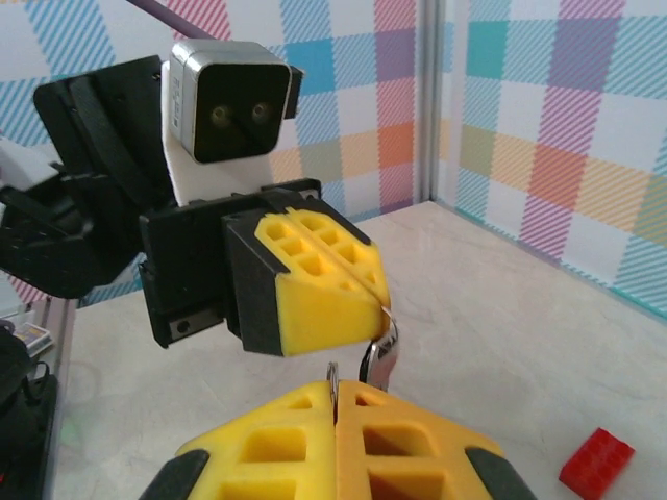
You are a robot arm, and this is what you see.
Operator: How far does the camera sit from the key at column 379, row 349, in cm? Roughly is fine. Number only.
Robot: 15
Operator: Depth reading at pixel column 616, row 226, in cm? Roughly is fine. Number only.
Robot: 57
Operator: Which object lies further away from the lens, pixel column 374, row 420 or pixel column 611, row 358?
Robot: pixel column 611, row 358
